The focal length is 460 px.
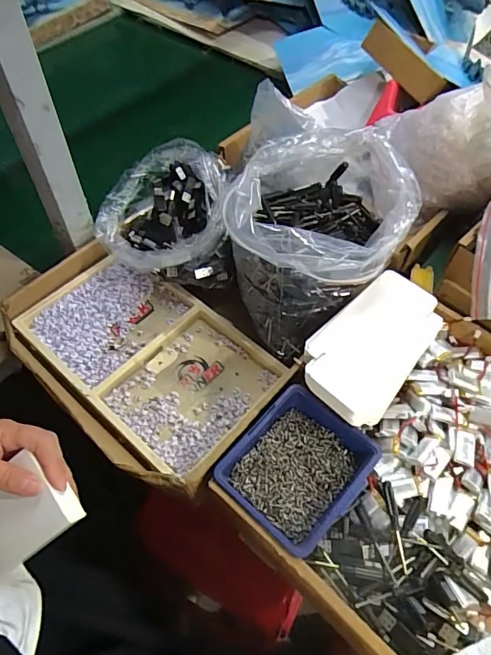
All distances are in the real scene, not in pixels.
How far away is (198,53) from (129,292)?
2.709ft

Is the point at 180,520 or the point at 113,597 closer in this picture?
the point at 113,597

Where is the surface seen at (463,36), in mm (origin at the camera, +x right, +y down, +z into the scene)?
(533, -711, 1117)

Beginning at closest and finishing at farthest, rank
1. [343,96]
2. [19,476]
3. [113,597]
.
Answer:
[19,476]
[113,597]
[343,96]

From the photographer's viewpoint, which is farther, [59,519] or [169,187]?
[169,187]

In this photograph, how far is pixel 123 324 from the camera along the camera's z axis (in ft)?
2.07

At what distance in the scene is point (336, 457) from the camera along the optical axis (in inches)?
19.77

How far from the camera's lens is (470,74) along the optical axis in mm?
886

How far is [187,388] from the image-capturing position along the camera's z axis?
23.05 inches

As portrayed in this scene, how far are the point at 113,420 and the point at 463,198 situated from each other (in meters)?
0.58

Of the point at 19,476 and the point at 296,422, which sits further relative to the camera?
the point at 296,422

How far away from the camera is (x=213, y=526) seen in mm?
729

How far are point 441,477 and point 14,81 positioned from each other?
60.9 cm

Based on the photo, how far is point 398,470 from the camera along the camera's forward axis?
1.651 feet

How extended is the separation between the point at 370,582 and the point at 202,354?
32.5 cm

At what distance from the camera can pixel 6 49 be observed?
1.451 ft

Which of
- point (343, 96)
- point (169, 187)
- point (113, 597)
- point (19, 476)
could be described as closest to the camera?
point (19, 476)

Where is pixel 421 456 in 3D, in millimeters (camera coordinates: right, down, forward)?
(189, 138, 490)

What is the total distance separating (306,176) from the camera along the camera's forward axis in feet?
2.29

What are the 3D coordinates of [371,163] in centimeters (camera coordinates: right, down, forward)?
(15.8, -20.6, 57.5)

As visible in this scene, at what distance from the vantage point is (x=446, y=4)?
1.08 m

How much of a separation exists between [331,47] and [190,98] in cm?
34.4

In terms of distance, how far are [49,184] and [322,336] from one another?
38.1 centimetres
